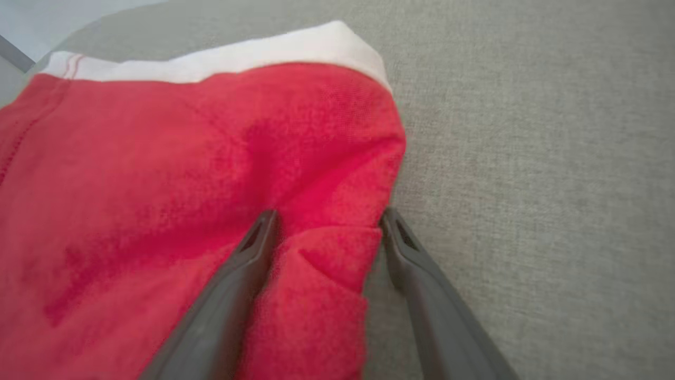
what depth is the surface at column 490, row 202 at
(Unit: metres) Digits only.
0.10
Out of the surface at column 452, row 258 and the surface at column 492, row 100, which is closer in?
surface at column 452, row 258
Where along the depth axis is the surface at column 373, row 205, counting from the camera in metres? Digits only.
0.10
Tell me the distance from the viewpoint to the surface at column 505, row 69. (Unit: metres) Digits only.
0.12
If I'm looking through this camera, how far away is the surface at column 549, row 119 in metres? Digits only.
0.10
